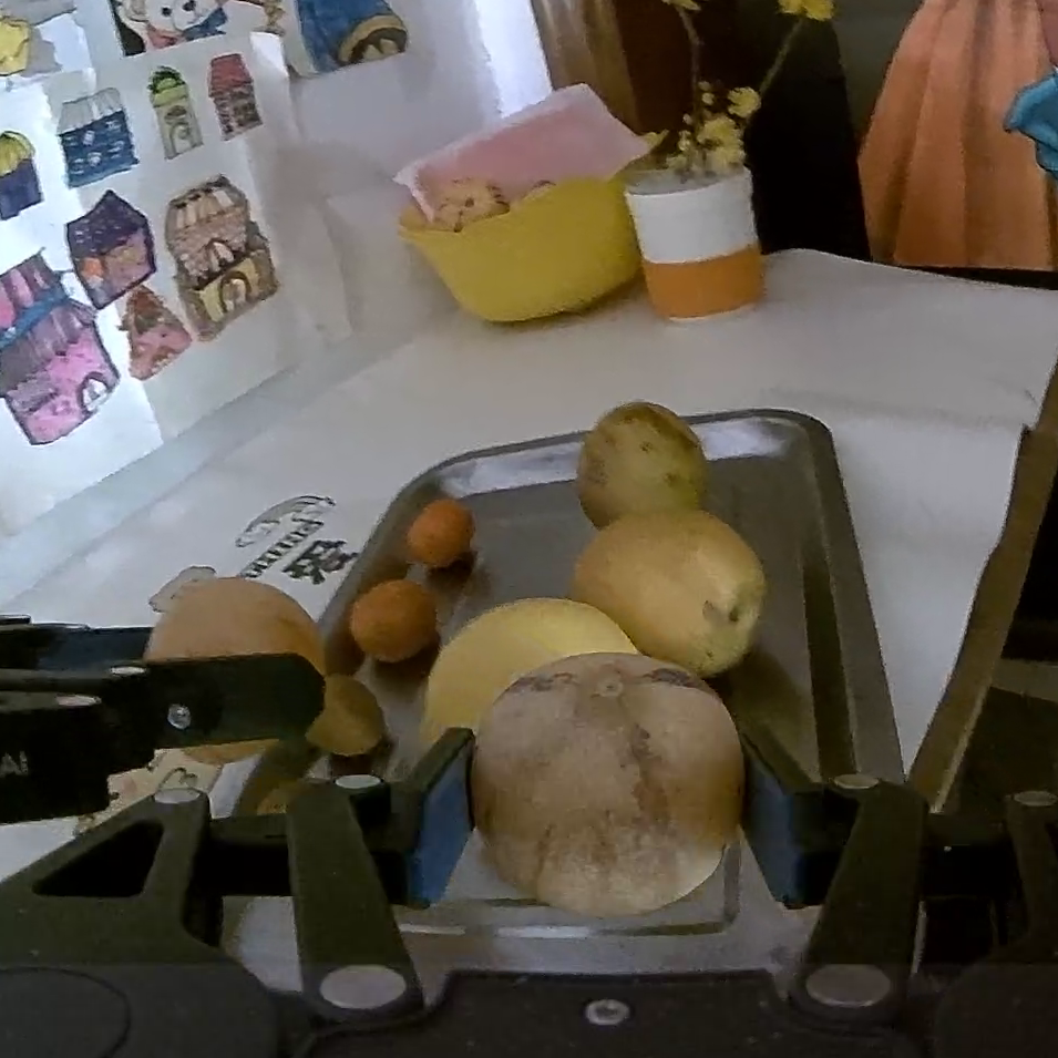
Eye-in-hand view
From the camera's angle, does the brown round fruit @ (391, 623) head right if it's pushed away from the large yellow fruit @ (675, 577)? no
Which way could the large yellow fruit @ (675, 577) slide in the image and risk hitting the brown round fruit @ (391, 623), right or left? left
